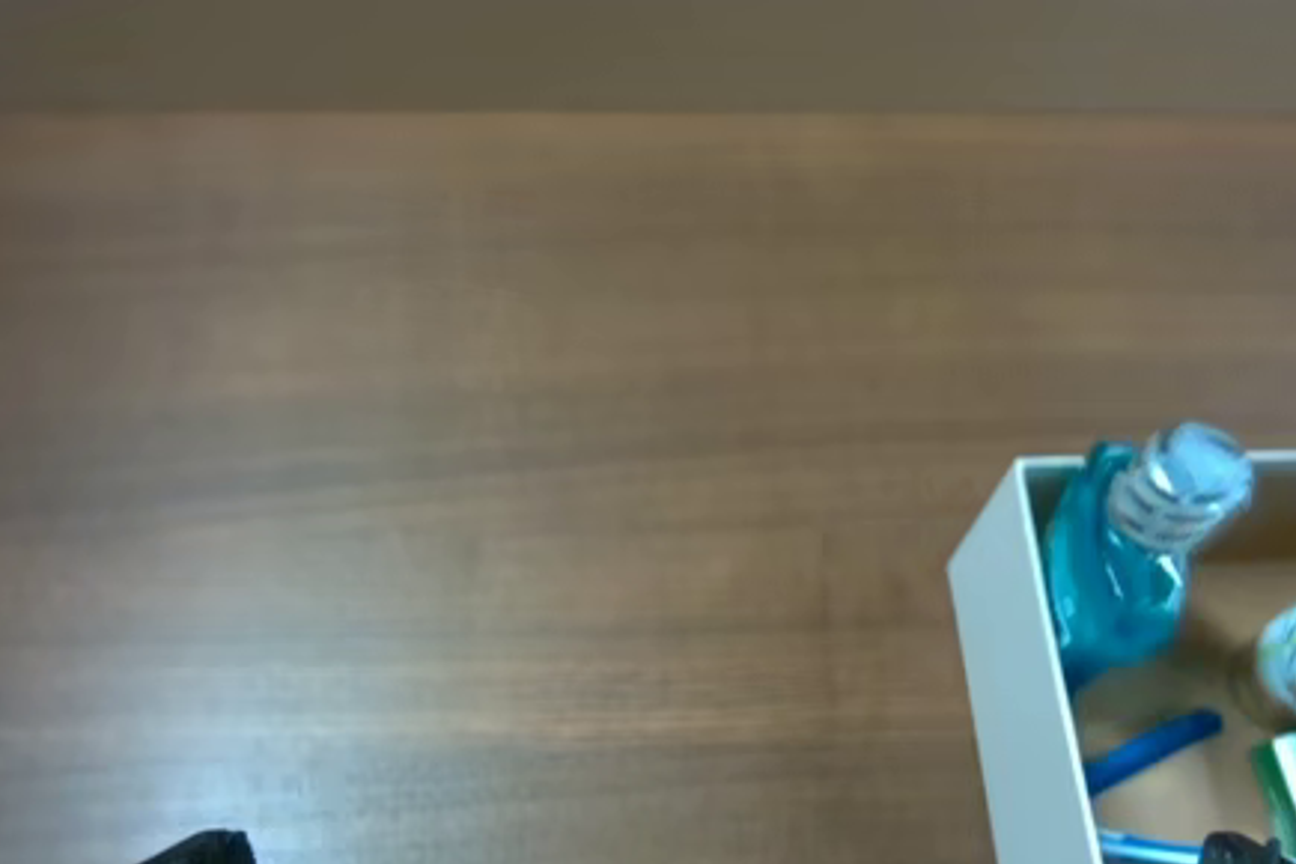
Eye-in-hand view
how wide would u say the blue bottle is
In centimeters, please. 5.2 cm.
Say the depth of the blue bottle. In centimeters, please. 28.5 cm.
